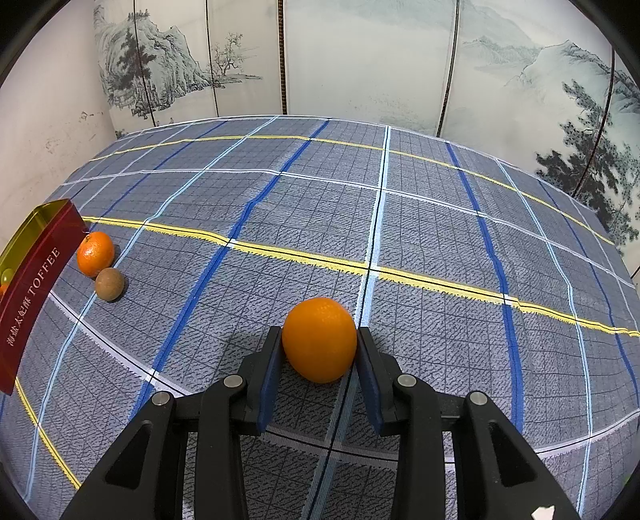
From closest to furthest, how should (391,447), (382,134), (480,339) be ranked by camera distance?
(391,447), (480,339), (382,134)

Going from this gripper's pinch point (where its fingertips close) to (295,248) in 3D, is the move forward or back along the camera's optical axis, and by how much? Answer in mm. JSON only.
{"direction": "forward", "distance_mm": 41}

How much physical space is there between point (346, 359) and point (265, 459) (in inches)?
2.45

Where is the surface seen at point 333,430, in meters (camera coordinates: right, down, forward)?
(0.007, 0.074, 0.097)

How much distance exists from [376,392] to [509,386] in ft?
0.34

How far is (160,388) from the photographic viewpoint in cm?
10.4

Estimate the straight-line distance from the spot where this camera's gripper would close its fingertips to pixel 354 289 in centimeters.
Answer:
3.9

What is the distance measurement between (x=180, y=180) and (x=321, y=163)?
0.17 meters

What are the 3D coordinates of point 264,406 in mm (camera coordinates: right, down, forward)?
(-17, 43, 70)

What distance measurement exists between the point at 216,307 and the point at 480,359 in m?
0.16

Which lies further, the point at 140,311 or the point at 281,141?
the point at 281,141

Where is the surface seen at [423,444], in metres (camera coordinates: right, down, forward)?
(0.027, 0.045, 0.048)

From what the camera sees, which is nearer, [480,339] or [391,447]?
[391,447]

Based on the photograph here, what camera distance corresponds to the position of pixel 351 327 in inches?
4.03

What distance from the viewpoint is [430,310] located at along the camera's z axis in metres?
0.14

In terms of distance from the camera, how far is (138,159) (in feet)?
1.05

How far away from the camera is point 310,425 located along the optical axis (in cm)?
9.9

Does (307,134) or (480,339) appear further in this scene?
(307,134)

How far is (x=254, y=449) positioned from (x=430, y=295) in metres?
0.13

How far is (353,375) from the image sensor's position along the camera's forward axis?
0.12 metres

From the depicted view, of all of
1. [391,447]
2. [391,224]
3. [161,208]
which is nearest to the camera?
[391,447]

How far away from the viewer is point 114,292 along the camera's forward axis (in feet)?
0.43

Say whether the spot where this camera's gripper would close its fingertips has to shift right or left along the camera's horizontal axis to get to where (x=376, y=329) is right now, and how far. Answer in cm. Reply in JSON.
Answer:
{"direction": "right", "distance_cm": 3.1}

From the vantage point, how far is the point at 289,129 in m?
0.34

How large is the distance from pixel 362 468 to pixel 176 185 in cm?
30.7

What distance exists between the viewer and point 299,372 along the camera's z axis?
0.338ft

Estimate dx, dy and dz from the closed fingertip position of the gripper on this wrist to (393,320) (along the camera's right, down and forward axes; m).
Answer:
(0.042, -0.009, 0.005)
